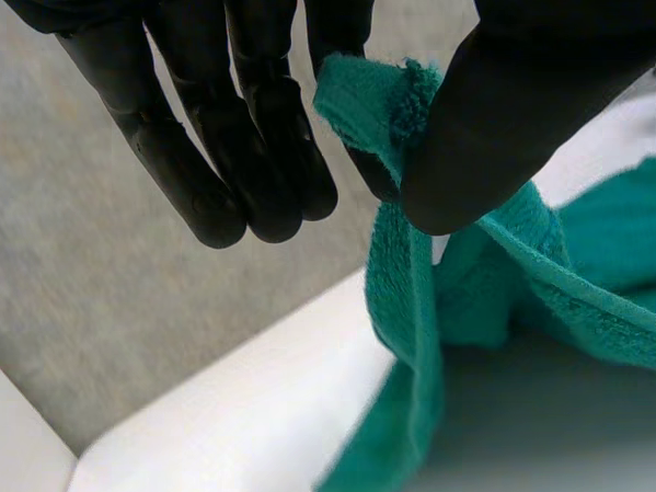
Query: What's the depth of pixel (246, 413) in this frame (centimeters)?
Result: 54.4
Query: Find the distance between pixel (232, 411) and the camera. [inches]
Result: 22.2
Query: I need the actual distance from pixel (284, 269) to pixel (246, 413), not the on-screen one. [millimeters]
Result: 272
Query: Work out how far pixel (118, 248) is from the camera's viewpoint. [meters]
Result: 0.639
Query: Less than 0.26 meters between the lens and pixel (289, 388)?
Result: No.
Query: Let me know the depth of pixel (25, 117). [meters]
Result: 0.555
